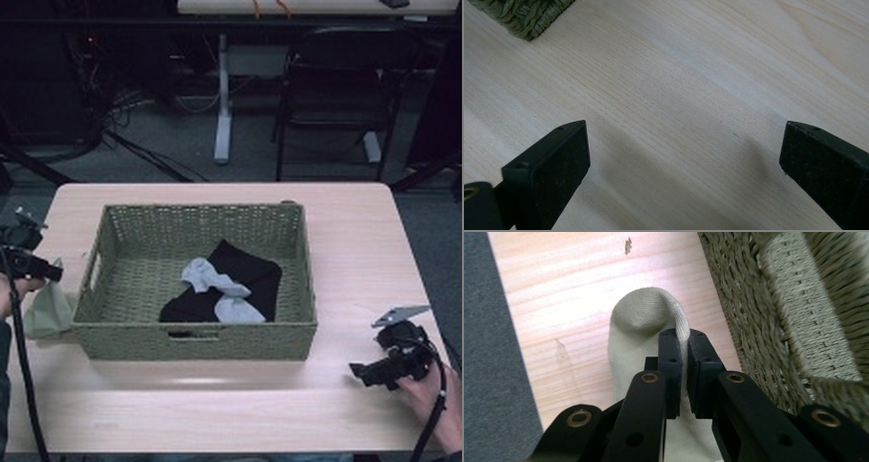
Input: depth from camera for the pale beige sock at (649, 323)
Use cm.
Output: about 14.0cm
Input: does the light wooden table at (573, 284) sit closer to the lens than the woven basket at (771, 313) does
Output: no
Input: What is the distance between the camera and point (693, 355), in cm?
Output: about 9.2cm
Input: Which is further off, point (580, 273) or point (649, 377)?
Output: point (580, 273)
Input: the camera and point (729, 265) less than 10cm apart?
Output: no
